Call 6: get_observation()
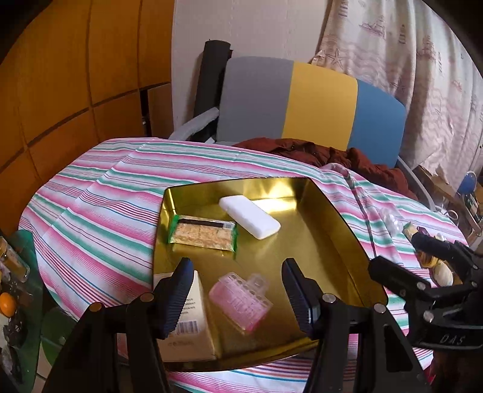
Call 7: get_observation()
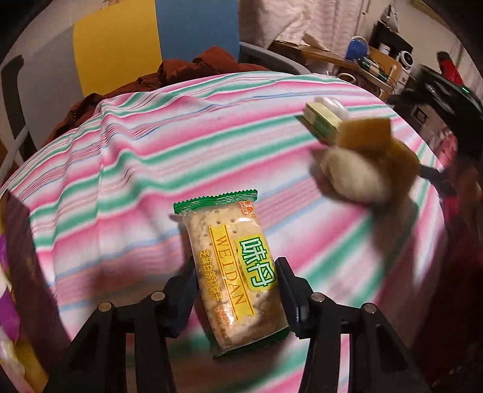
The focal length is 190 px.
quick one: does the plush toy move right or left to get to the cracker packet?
Left.
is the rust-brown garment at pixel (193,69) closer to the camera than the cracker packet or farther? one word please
Farther.
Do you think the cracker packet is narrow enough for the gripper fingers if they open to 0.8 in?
No.
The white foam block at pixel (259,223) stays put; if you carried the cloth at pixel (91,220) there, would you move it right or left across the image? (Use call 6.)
Right.
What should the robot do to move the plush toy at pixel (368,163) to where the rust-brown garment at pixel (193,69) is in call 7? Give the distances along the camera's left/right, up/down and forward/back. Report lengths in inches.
9.4 in to the left; 11.1 in up; 7.1 in forward.
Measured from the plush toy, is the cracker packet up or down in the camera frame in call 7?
Down.
